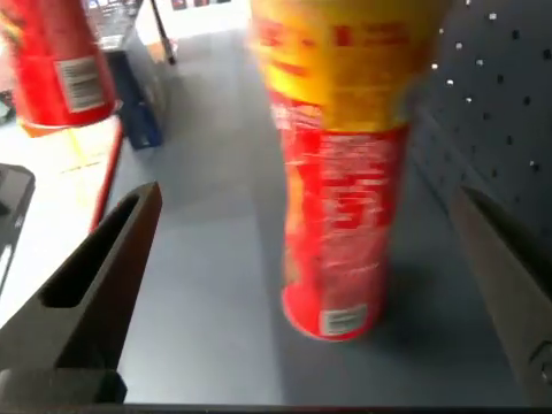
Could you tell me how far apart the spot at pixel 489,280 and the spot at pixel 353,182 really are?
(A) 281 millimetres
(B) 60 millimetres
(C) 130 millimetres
B
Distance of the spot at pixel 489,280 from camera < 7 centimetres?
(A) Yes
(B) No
B
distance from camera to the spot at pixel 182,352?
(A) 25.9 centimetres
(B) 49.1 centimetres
A
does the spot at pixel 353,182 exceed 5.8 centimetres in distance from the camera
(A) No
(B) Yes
B
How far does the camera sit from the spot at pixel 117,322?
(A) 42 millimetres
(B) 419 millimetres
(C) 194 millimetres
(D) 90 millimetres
D
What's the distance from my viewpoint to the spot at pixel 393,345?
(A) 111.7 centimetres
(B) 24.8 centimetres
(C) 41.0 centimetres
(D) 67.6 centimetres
B
